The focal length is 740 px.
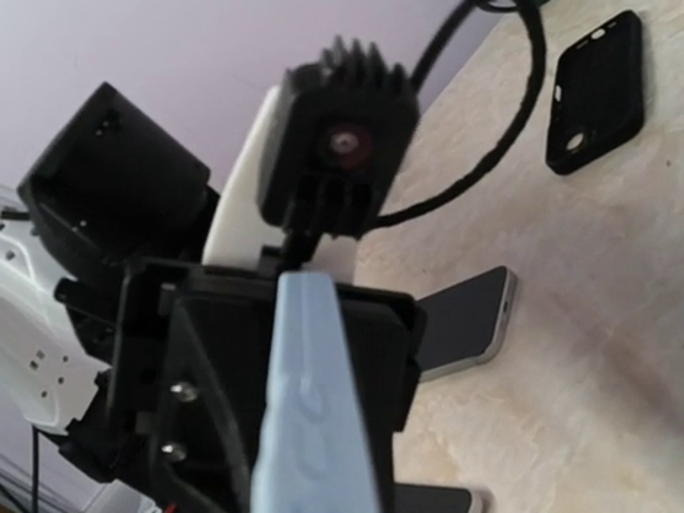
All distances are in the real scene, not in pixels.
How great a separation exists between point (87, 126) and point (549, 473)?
256 millimetres

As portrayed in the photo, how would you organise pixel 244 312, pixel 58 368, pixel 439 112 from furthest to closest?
pixel 439 112 → pixel 58 368 → pixel 244 312

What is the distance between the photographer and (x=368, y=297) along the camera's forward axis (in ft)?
0.80

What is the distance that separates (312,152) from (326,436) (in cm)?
12.5

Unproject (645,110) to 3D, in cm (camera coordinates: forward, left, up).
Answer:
(45.9, -19.7, 9.5)

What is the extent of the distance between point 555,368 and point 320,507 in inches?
13.22

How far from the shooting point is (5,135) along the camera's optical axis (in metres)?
0.75

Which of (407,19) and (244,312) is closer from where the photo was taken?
(244,312)

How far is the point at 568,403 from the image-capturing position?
357 mm

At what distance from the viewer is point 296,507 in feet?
0.22

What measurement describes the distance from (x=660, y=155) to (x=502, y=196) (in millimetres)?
147

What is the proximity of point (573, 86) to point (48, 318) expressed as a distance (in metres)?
0.41

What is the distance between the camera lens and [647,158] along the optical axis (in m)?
0.43

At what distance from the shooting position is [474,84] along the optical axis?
0.73 metres

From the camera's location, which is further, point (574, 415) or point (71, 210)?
point (574, 415)

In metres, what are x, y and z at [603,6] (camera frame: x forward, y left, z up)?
(0.603, -0.226, 0.215)

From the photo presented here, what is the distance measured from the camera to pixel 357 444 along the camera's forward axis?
82 millimetres

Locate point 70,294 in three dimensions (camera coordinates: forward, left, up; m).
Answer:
(0.344, 0.132, -0.018)

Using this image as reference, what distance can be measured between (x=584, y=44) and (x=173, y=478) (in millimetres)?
492

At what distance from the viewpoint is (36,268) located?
0.35 m

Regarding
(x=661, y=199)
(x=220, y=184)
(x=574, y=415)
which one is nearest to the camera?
(x=574, y=415)

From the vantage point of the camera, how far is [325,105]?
187mm

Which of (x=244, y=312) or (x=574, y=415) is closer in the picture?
(x=244, y=312)
